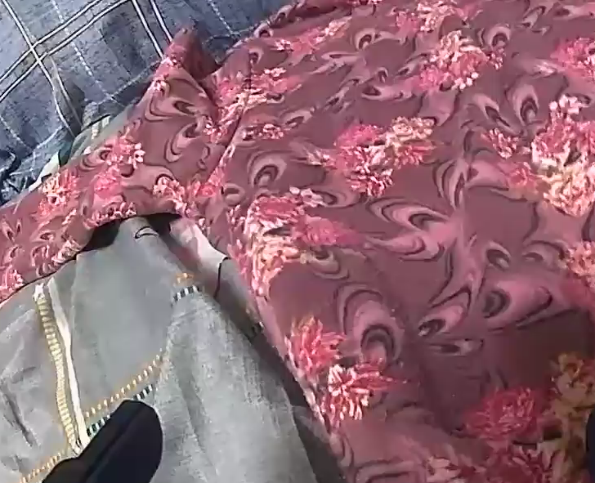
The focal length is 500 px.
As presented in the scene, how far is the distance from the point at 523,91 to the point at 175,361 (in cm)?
20.8

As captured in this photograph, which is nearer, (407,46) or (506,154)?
(506,154)

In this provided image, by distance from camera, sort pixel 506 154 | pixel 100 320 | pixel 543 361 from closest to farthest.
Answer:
pixel 543 361
pixel 506 154
pixel 100 320

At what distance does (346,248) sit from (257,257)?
0.033 meters

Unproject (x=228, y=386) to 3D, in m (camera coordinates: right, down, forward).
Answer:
(-0.027, 0.055, 0.186)

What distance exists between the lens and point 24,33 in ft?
1.318

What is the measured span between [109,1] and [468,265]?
0.401 meters

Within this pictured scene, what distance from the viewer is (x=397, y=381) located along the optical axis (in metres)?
0.129

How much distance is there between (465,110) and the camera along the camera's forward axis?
9.25 inches

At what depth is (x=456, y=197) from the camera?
0.637 ft

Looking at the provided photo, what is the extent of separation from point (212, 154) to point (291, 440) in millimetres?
184

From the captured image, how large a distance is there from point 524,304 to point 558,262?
0.101 feet

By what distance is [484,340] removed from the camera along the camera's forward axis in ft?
0.467

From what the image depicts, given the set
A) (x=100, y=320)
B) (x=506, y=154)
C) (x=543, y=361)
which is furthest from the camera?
(x=100, y=320)

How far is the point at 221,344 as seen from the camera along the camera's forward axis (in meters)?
0.196

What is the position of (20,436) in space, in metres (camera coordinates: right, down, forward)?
(-0.167, 0.109, 0.248)

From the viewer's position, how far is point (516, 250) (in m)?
0.158

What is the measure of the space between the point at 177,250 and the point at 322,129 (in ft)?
0.335

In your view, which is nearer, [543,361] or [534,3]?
[543,361]

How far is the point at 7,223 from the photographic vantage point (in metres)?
0.421

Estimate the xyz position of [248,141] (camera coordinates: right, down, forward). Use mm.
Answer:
(-27, -54, 270)

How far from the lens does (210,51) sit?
43.4 centimetres

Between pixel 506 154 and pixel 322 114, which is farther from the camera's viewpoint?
pixel 322 114
